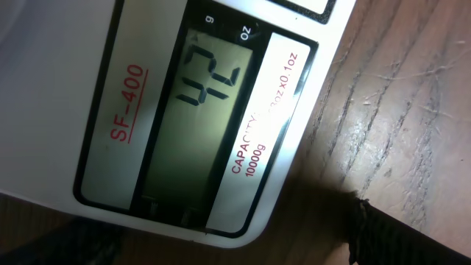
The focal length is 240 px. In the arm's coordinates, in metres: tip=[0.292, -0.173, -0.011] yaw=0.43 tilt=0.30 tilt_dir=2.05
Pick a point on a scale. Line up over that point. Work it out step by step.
Scale: at (160, 89)
Going straight down, the gripper lands at: (234, 217)
Error right in the image ~ -0.021 m
Error up in the image ~ 0.049 m
Image right, in the arm's axes = (cos(yaw), sin(yaw)) = (cos(0.43), sin(0.43)) = (0.909, 0.417)
Image up, in the arm's axes = (-sin(yaw), cos(yaw)) = (-0.417, 0.909)
Move = error right * image right + error up * image up = -0.021 * (0.909, 0.417) + 0.049 * (-0.417, 0.909) = (-0.040, 0.036) m
New position = tip + move = (0.292, -0.173) + (-0.040, 0.036) = (0.252, -0.137) m
Distance to move = sqrt((-0.040)**2 + 0.036**2) = 0.054 m
Lined up already (within 0.02 m)? 0.054 >= 0.02, so no
